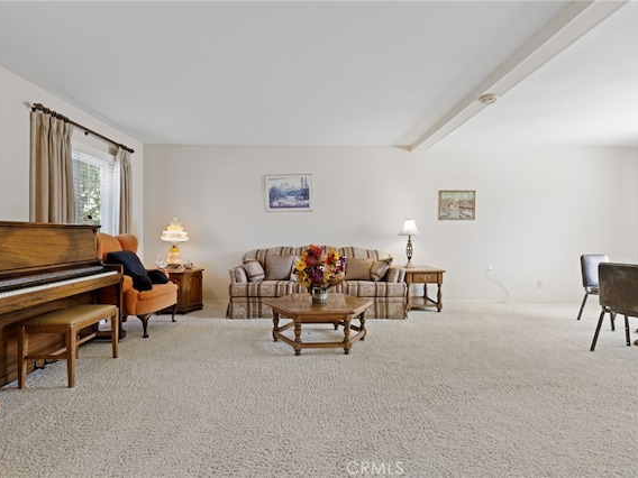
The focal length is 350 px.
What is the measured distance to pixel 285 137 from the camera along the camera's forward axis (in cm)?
520

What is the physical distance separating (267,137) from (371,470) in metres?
4.53

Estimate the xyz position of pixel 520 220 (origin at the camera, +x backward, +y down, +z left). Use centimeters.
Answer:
(-569, -30, -329)

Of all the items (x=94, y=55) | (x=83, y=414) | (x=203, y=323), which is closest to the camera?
(x=83, y=414)

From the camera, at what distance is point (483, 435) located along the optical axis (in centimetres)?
189

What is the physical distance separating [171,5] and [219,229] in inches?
148

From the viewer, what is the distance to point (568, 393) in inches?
94.9

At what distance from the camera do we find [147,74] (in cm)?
312

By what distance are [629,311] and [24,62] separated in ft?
18.5

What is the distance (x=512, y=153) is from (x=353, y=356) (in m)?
4.55

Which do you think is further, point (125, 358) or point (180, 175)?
point (180, 175)

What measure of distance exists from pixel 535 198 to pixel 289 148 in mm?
4096

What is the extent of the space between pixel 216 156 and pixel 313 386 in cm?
427

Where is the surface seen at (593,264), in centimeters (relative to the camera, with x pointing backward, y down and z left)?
(-446, 32, -351)

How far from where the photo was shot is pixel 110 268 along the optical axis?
11.5 feet

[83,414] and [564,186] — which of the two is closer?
[83,414]

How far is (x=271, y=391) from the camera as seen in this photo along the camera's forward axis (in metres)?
2.43

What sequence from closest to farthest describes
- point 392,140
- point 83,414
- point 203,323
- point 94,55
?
point 83,414
point 94,55
point 203,323
point 392,140

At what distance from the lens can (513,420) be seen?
2.05 m

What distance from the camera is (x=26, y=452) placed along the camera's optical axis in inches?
68.0

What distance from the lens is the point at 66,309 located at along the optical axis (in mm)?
2842

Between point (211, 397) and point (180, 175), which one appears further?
point (180, 175)

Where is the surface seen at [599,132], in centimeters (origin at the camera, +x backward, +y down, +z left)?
(-483, -147, -388)
